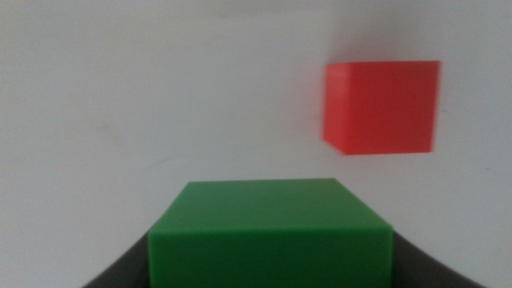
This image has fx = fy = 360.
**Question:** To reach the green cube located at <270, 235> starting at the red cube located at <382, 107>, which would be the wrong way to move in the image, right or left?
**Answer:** right

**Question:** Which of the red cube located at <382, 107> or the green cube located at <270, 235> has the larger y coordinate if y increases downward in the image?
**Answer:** the green cube

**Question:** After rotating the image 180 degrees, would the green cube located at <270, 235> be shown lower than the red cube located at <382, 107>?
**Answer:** no

